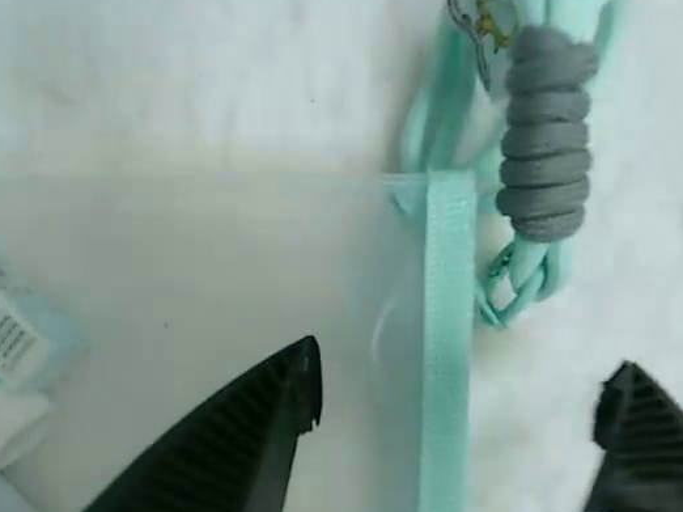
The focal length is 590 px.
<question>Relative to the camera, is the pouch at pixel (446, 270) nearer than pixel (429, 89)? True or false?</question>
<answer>true</answer>
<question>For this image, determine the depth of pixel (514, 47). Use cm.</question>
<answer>12.0 cm</answer>
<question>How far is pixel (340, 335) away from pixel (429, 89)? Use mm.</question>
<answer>70 mm</answer>
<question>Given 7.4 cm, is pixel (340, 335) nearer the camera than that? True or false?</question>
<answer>false</answer>
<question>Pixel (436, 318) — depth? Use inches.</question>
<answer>5.2 in</answer>
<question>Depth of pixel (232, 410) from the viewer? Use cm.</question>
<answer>11.0 cm</answer>
